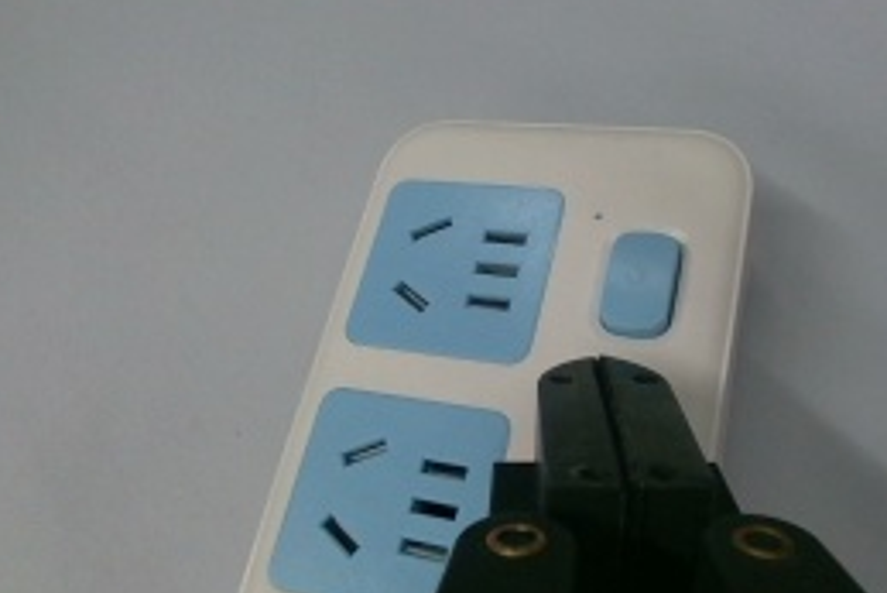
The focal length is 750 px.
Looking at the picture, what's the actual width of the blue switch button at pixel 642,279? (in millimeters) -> About 11 millimeters, judging by the image.
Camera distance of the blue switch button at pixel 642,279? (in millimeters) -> I'd estimate 121 millimeters.
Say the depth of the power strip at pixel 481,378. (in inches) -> Roughly 5 inches.
